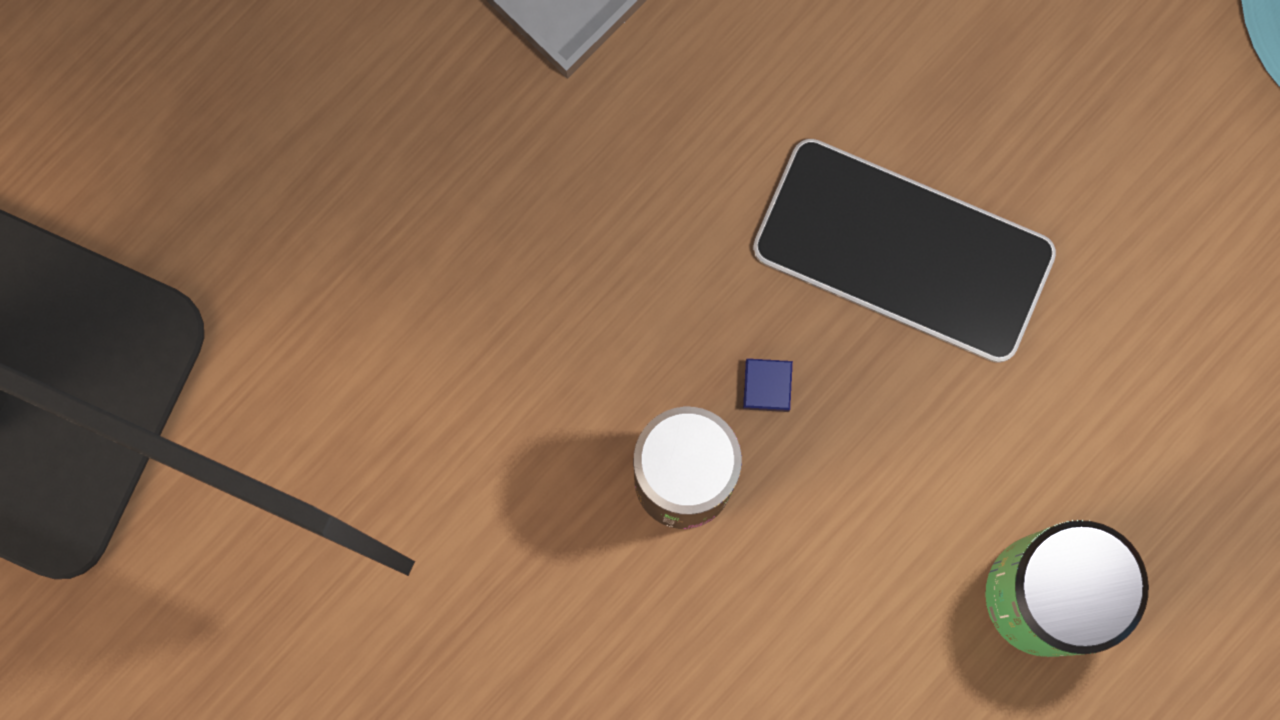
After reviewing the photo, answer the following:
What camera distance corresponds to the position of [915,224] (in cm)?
144.0

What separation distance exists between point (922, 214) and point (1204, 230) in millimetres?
155

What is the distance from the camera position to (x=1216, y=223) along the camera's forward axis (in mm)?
1449

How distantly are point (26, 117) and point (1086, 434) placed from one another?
0.605 m

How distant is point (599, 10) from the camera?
4.792 ft

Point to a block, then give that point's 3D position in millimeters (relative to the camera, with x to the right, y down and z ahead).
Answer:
(767, 385), at (69, 14, 1425)

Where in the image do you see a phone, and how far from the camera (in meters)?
(904, 250), 1.439 meters

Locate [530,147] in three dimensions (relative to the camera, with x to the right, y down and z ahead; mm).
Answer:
(-60, -117, 1454)

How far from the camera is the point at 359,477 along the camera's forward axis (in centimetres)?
143.2

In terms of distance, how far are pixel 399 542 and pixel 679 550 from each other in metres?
0.151

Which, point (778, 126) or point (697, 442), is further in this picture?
point (778, 126)

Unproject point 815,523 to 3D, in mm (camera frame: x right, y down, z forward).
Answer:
(95, 88, 1429)

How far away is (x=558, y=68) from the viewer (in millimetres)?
1455

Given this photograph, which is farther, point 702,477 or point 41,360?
point 41,360

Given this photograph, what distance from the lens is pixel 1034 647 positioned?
135.7 cm

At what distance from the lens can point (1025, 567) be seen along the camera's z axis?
1.305 m

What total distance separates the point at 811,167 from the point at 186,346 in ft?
1.156

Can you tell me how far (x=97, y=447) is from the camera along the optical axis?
142.4 centimetres
